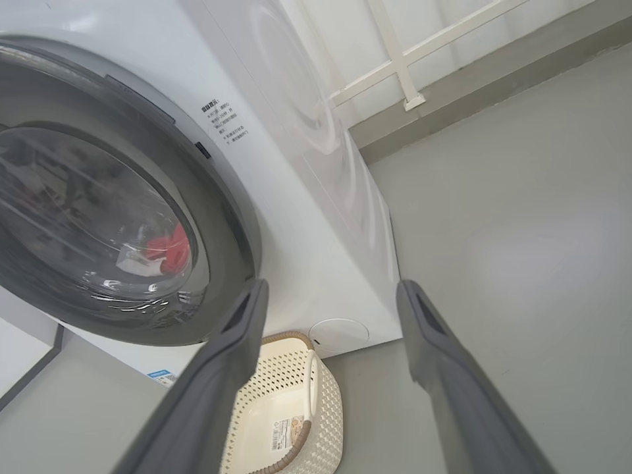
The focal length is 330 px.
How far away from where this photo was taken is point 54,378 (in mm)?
1390

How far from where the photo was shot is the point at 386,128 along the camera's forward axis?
119.4cm

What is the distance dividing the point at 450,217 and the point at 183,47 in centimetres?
64.7

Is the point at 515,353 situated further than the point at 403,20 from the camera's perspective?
No

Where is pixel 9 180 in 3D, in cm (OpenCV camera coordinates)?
(-40.9, -7.5, 43.0)

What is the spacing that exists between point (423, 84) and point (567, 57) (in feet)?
1.54

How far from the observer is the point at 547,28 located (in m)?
1.06

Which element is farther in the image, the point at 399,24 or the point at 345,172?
the point at 399,24

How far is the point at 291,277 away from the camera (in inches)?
18.87

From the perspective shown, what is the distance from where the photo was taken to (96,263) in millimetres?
560

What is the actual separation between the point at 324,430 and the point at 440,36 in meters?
1.19

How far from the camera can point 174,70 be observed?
32.2cm

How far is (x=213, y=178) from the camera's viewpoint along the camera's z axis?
0.35 m

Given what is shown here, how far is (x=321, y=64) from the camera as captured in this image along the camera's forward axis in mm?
1196

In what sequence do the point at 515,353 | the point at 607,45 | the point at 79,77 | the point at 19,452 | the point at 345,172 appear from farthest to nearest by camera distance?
the point at 19,452
the point at 607,45
the point at 345,172
the point at 515,353
the point at 79,77

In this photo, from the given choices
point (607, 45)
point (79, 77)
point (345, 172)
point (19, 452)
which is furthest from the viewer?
point (19, 452)

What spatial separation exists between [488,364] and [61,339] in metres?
2.02

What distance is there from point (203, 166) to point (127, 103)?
8.6 centimetres

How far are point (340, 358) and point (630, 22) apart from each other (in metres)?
1.17

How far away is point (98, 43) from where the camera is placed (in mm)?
311

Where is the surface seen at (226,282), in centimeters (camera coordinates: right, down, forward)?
(-12.5, 6.5, 45.1)

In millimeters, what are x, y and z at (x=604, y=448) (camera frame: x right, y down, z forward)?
(324, 237, 324)

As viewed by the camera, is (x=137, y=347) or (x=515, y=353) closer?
(x=515, y=353)
